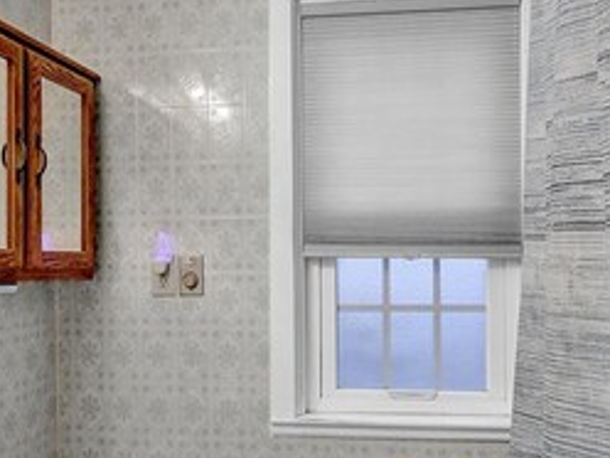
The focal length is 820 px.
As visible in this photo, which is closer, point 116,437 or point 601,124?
point 601,124

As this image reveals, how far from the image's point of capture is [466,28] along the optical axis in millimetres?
2287

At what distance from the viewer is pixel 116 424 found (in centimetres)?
233

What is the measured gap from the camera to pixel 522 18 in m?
2.23

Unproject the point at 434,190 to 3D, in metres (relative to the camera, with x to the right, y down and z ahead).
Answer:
(0.36, -0.10, 2.26)

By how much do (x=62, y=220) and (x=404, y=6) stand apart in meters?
1.09

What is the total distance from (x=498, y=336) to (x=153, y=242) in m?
1.01

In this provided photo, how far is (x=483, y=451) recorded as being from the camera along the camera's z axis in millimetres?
2137

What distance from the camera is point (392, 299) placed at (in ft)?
7.82

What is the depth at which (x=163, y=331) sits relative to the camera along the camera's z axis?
2.33 metres

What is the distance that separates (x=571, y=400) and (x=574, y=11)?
20.3 inches

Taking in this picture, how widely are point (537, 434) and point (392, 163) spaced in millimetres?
1179

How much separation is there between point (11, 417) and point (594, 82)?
5.60 ft

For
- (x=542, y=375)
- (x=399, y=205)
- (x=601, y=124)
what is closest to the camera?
(x=601, y=124)

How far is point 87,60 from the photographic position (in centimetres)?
244

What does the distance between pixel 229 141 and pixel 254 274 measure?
38 centimetres

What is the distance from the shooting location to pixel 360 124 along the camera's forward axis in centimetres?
232

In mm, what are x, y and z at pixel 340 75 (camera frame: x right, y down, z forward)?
(104, -426, 2349)

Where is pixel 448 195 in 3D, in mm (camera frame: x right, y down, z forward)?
(399, -87, 2256)

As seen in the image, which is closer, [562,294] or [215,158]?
[562,294]

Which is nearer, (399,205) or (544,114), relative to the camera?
(544,114)

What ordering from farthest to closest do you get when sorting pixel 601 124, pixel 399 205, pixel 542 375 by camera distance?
pixel 399 205
pixel 542 375
pixel 601 124

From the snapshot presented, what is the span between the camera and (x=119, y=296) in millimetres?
2359
